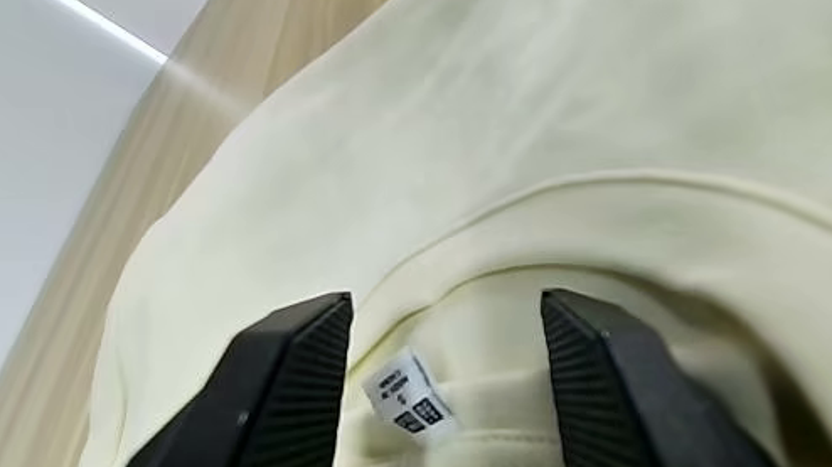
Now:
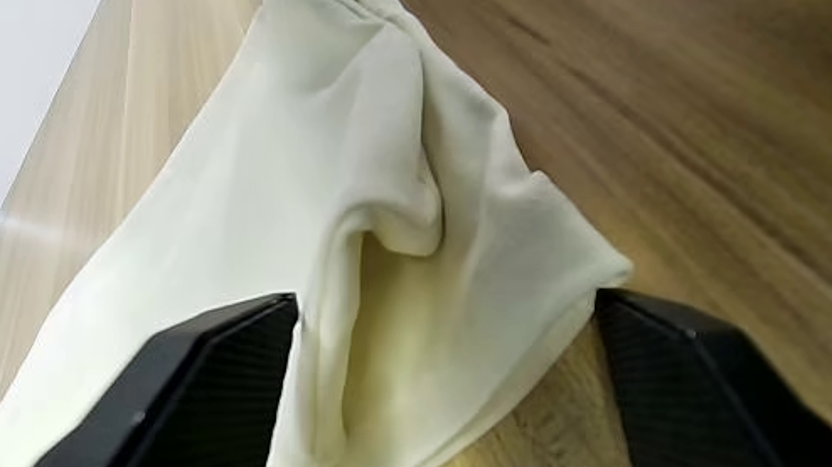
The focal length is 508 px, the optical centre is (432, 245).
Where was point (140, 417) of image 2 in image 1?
on the gripper
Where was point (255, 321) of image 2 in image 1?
on the gripper
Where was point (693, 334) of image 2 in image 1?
on the gripper
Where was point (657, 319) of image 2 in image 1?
on the gripper
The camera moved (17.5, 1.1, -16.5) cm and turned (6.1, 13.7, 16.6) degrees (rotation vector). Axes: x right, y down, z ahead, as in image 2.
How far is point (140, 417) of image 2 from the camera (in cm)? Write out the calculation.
In image 1: it moves with the camera, so can't triangulate
Depth ≈ 5.8 cm
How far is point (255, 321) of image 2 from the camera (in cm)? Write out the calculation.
In image 1: it moves with the camera, so can't triangulate
Depth ≈ 8.3 cm
